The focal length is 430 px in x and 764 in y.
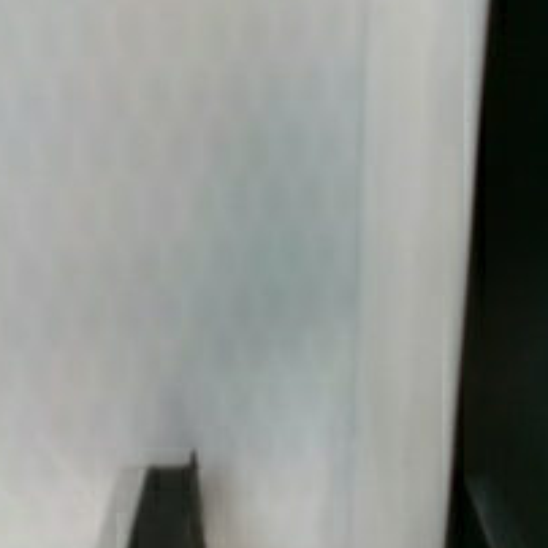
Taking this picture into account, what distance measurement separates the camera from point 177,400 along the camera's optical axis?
0.09 m

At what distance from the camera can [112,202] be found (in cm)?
7.9

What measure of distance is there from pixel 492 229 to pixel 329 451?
47 mm

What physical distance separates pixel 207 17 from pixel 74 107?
0.03 m

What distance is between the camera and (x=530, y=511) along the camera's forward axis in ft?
0.34

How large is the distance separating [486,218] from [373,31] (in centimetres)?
4.0

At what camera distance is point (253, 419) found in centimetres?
9.0

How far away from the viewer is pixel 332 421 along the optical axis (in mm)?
92

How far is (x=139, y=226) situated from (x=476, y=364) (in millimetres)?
82

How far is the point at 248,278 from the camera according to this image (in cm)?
8.4

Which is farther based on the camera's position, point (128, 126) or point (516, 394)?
point (516, 394)

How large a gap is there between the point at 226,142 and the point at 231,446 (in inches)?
1.42

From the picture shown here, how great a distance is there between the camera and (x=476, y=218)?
4.00 inches

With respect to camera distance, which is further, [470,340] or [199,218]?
[470,340]

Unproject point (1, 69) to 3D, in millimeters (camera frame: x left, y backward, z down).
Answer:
(47, -74, -20)

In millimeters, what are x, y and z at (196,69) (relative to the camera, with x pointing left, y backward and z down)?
(14, -77, -21)

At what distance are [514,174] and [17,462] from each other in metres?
0.11

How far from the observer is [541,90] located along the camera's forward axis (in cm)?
8.5

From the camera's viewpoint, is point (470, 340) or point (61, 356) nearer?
point (61, 356)

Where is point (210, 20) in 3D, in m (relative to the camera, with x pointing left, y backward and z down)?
(0.011, -0.075, -0.025)

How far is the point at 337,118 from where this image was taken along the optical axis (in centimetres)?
8.1
